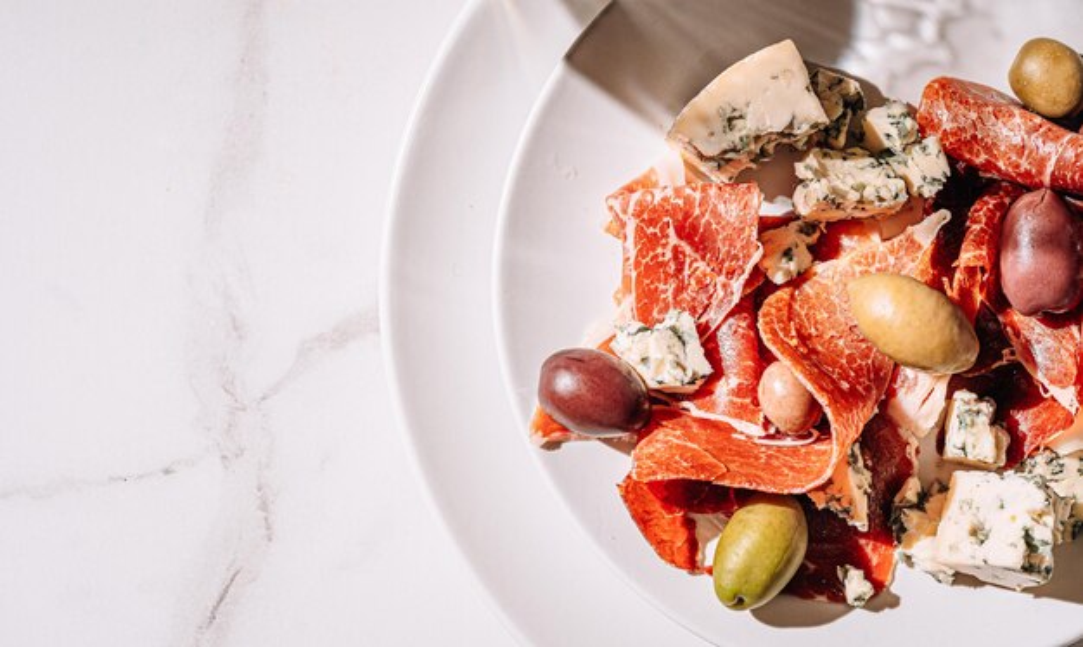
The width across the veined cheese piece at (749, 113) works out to 1.9 cm.
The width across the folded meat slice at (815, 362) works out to 3.0 cm.
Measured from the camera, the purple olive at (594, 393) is 37.0 cm away.
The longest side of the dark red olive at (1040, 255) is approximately 2.5 cm.
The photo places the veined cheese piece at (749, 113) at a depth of 37.4 cm.
